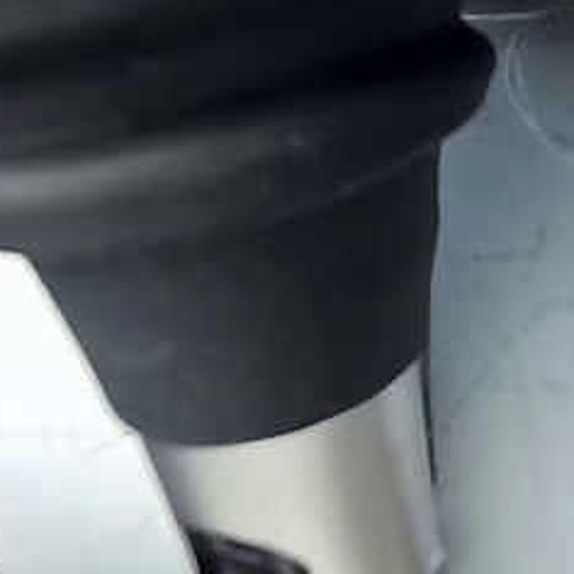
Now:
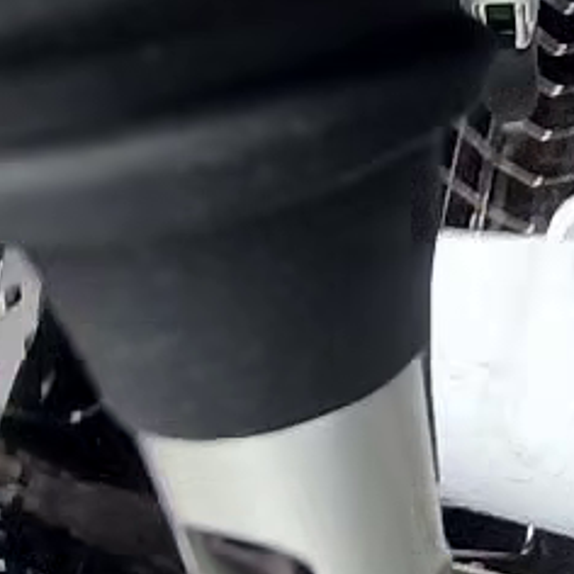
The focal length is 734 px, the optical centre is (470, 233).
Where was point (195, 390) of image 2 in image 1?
on the gripper
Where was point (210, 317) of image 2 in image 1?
on the gripper
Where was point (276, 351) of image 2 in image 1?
on the gripper
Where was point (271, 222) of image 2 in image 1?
on the gripper
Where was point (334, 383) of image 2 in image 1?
on the gripper
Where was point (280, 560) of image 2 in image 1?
on the gripper
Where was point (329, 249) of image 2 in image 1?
on the gripper
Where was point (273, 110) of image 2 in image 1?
on the gripper
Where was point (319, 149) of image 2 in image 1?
on the gripper
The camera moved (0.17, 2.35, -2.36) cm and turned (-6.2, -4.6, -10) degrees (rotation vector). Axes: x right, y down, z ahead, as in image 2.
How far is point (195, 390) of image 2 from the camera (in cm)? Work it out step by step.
In image 1: it moves with the camera, so can't triangulate
Depth by eye ≈ 6.1 cm
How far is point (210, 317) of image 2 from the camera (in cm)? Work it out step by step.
In image 1: it moves with the camera, so can't triangulate
Depth by eye ≈ 5.8 cm
